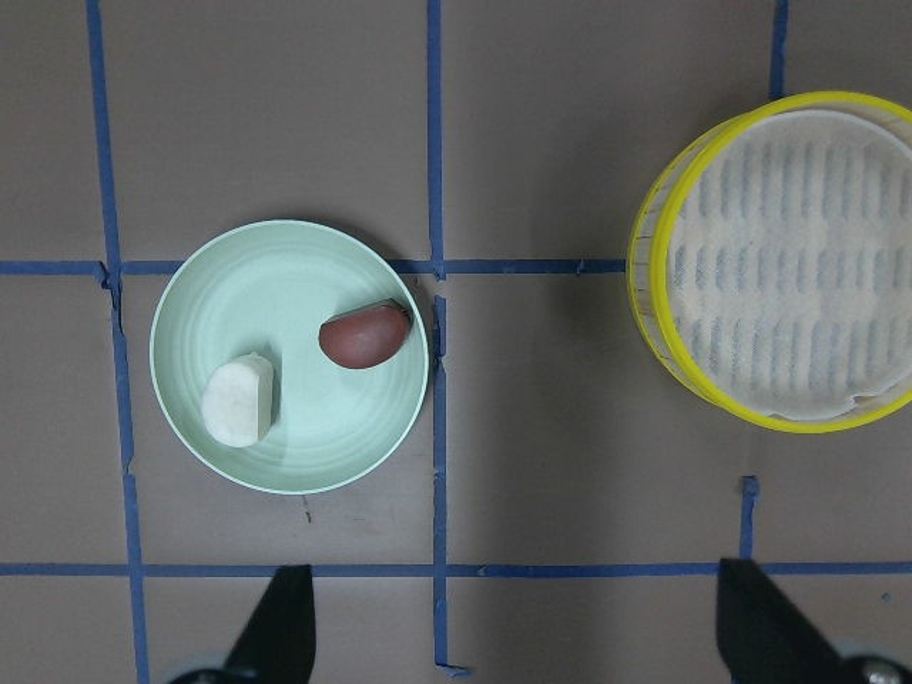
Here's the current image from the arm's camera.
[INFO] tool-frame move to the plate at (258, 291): Left 163 millimetres, up 59 millimetres and forward 332 millimetres.
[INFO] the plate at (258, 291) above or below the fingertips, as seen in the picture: Above.
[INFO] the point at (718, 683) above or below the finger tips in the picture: Below.
